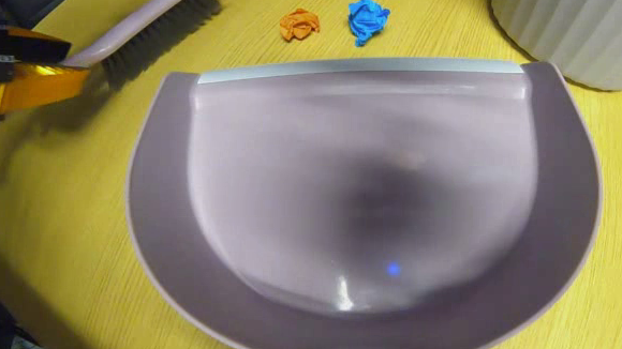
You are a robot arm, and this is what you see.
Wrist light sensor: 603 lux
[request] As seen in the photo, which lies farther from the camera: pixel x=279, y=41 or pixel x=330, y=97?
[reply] pixel x=279, y=41
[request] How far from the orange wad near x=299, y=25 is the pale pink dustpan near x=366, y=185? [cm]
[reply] 19.5
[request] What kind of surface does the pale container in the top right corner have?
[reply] It has a ridged surface with vertical ribs.
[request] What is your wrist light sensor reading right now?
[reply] My wrist light sensor reads 603 lux.
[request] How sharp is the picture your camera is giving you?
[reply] Somewhat soft and blurry.
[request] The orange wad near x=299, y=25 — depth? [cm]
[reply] 27.7
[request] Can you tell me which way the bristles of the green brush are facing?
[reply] The brush isn't green; it has a pale pinkish handle and dark bristles, which point downwards.
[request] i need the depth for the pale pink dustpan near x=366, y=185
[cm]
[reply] 16.6
